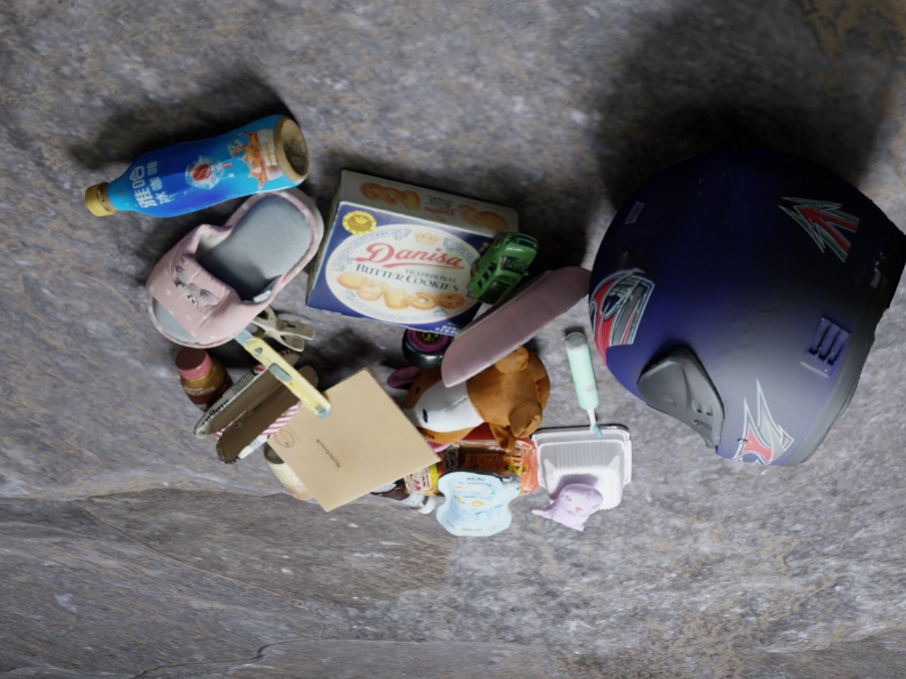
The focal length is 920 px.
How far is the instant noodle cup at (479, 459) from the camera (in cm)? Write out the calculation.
Endpoints: (404, 480), (538, 477)
Real size ≈ 18.3 cm
Apparent size = sqrt((538 - 404)^2 + (480 - 477)^2) = 134 px
Distance from the camera = focal length * real size / apparent size = 920 * 18.3 / 134 = 125.6 cm
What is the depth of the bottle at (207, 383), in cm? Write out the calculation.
Endpoints: (176, 354), (222, 397)
Real size ≈ 8.0 cm
Apparent size = sqrt((222 - 176)^2 + (397 - 354)^2) = 63 px
Distance from the camera = focal length * real size / apparent size = 920 * 8.0 / 63 = 116.8 cm
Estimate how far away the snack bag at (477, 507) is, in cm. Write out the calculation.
Endpoints: (438, 488), (519, 488)
Real size ≈ 11.1 cm
Apparent size = 519 - 438 = 81 px
Distance from the camera = focal length * real size / apparent size = 920 * 11.1 / 81 = 126.1 cm
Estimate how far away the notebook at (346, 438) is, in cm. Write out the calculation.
Endpoints: (304, 486), (400, 409)
Real size ≈ 15.4 cm
Apparent size = sqrt((400 - 304)^2 + (486 - 409)^2) = 123 px
Distance from the camera = focal length * real size / apparent size = 920 * 15.4 / 123 = 115.2 cm
